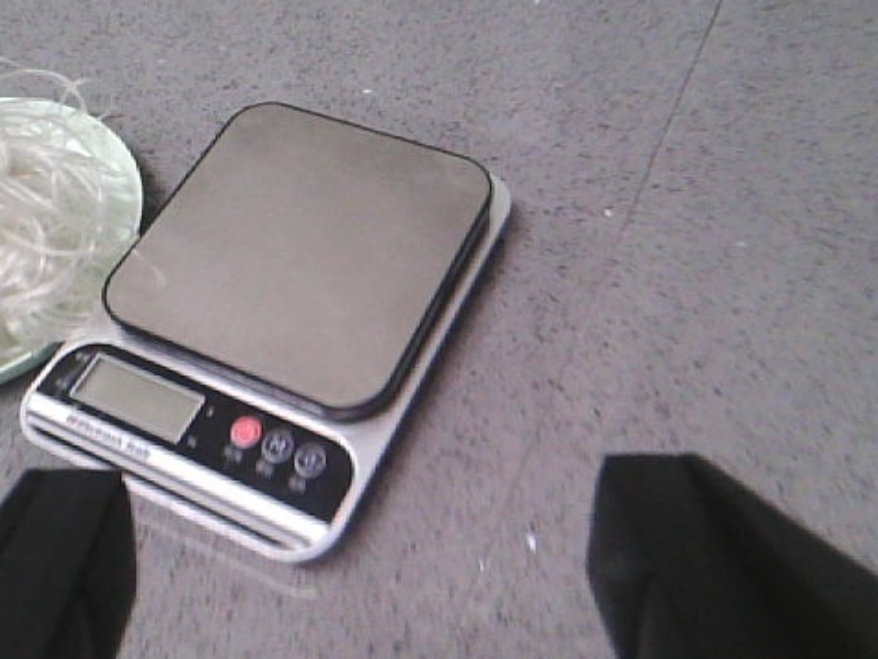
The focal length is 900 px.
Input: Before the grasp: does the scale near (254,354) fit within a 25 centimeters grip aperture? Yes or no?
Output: yes
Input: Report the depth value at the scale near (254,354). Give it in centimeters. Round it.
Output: 36 centimeters
